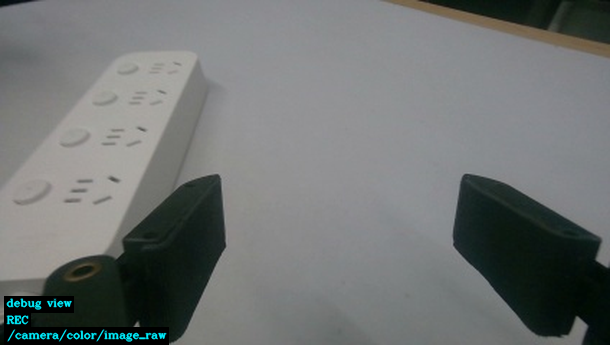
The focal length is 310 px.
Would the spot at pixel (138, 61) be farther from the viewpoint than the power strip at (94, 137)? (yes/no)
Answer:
Yes
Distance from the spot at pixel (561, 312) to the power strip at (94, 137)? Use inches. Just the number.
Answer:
8.7
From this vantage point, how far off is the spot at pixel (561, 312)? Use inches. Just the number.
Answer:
2.6
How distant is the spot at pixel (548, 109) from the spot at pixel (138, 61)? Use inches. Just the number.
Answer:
13.5
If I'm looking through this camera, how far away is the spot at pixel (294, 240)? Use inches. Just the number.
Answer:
6.7
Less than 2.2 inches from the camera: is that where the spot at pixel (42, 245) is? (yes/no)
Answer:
No
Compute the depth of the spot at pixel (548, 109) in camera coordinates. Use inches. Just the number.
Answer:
10.2
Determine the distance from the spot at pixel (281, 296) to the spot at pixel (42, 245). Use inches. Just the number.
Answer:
4.2
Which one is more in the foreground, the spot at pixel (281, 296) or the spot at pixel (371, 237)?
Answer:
spot at pixel (281, 296)
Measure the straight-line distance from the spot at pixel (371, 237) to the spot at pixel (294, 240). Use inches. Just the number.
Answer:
1.7
